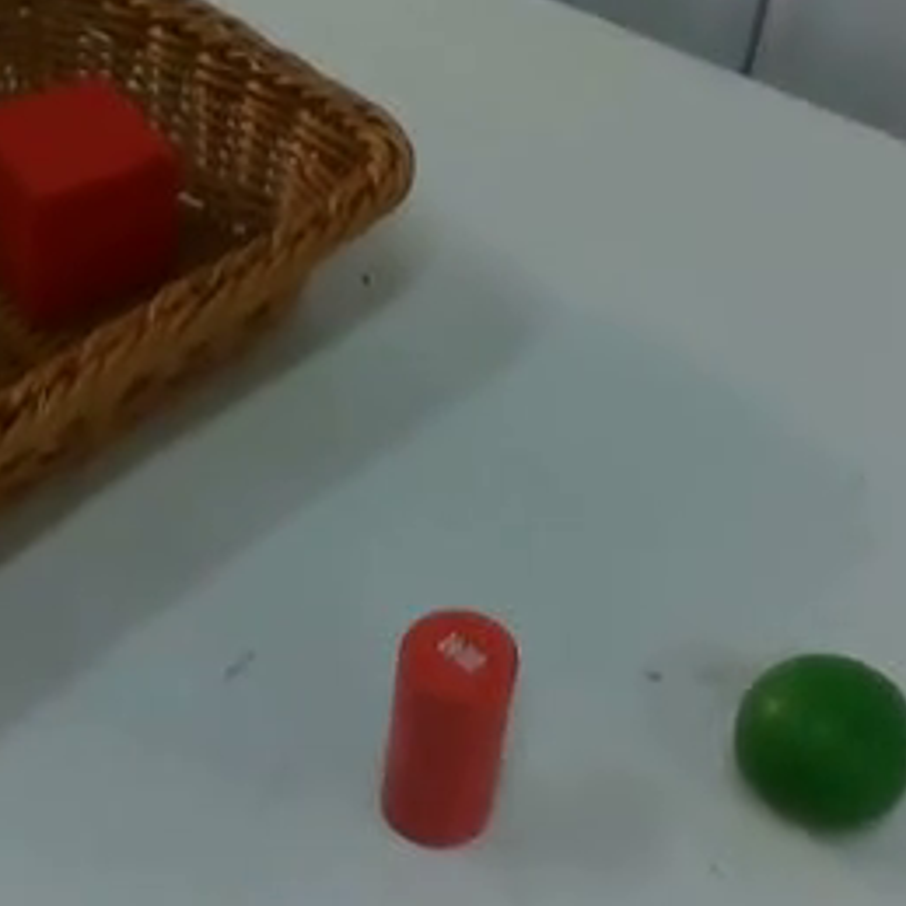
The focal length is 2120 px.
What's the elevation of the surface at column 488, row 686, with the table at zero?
Its height is 6.1cm.
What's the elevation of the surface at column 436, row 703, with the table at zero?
It's 5.8cm up.
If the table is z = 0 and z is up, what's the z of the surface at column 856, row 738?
It's 3.6cm up.
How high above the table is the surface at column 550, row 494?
It's 0.0cm up.
